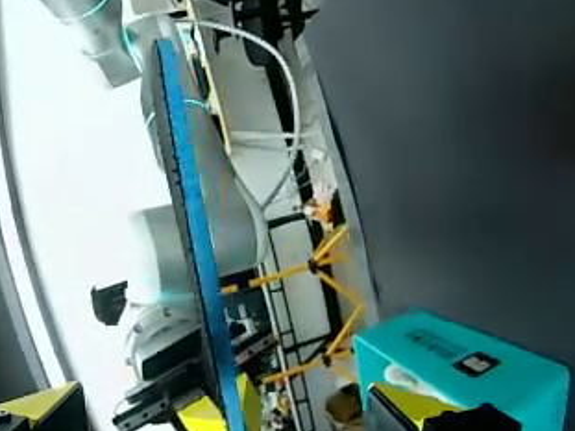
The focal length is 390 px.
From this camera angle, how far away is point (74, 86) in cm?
284.9

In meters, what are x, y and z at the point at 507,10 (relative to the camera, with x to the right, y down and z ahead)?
(0.273, -0.246, 0.368)

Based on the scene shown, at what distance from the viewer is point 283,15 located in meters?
2.319

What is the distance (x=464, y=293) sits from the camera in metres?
0.606

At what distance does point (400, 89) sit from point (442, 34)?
159mm

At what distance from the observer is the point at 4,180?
2424 mm

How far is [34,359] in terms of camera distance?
2.382 m

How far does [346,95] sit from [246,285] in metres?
1.826

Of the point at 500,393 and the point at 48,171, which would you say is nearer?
the point at 500,393

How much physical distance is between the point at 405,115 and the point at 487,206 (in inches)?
8.84

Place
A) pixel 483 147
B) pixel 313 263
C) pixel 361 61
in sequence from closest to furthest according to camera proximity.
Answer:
pixel 483 147, pixel 361 61, pixel 313 263

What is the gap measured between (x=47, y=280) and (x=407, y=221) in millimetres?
3113

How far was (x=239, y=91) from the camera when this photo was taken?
317.0 cm

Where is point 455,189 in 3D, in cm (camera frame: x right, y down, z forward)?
(26.8, -4.4, 57.8)

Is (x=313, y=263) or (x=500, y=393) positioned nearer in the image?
(x=500, y=393)

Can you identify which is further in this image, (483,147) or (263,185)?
(263,185)

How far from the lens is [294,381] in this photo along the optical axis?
3.361m

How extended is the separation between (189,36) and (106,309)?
2.214 metres

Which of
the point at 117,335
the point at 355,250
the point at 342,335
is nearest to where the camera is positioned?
the point at 355,250

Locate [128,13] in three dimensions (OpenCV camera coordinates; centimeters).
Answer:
(-136.7, -187.6, 301.0)

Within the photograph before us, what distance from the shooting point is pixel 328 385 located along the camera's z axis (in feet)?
11.259

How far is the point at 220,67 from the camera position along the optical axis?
3119mm

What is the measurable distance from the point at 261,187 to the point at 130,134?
117.7cm
